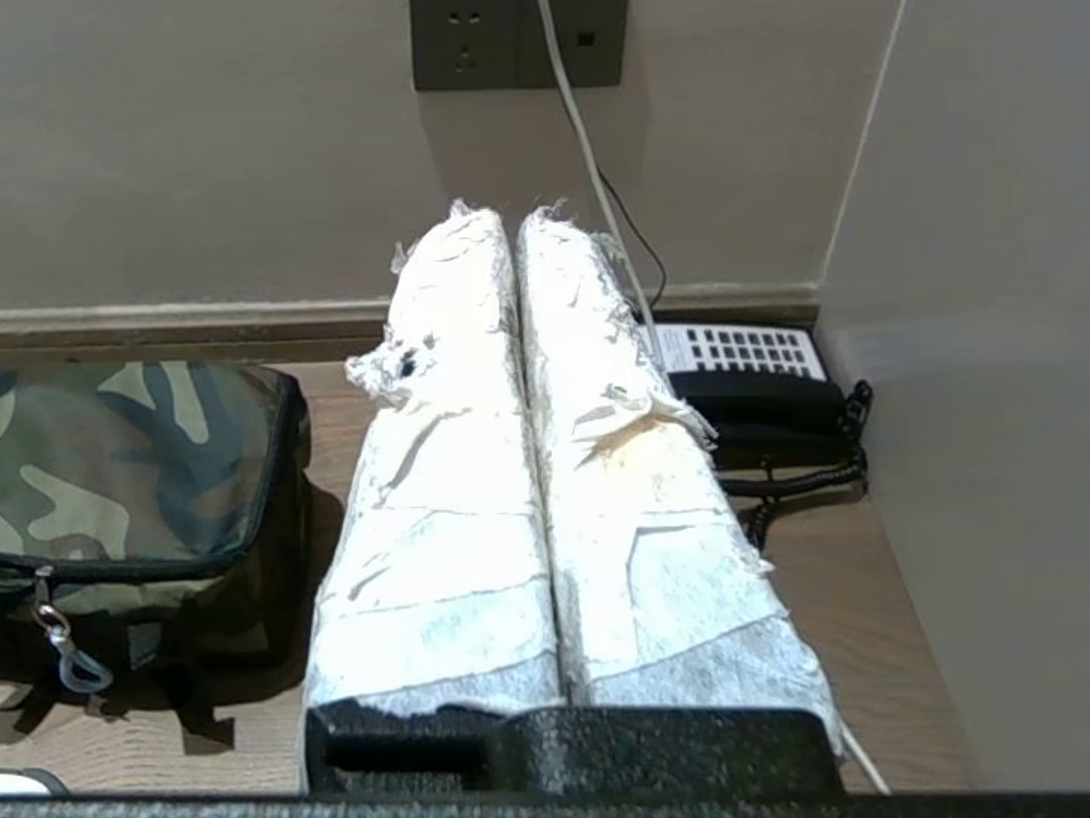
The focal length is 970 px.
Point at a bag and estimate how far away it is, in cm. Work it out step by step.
Pixel: (71, 521)
Edge pixels: (71, 364), (71, 690)
Size in the image = 690 − 364 = 326 px
Real size ≈ 25.6 cm
Depth = focal length × real size ÷ size in the image = 970 × 25.6 ÷ 326 = 76.2 cm
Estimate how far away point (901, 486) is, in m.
0.827
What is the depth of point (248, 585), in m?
0.709
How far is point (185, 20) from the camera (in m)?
0.798
